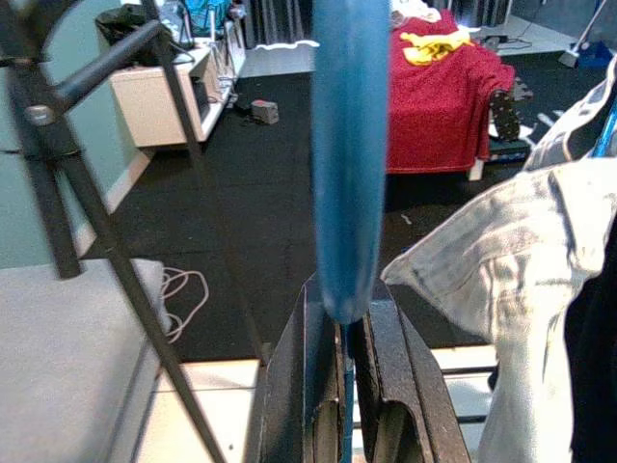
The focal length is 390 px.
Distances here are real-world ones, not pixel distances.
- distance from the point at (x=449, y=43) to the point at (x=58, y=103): 1514 millimetres
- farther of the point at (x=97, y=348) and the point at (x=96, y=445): the point at (x=97, y=348)
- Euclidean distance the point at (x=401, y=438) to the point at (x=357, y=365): 15 millimetres
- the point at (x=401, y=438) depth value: 68 millimetres
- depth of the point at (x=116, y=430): 652 millimetres
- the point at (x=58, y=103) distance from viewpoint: 209 millimetres
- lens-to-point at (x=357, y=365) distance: 77 millimetres
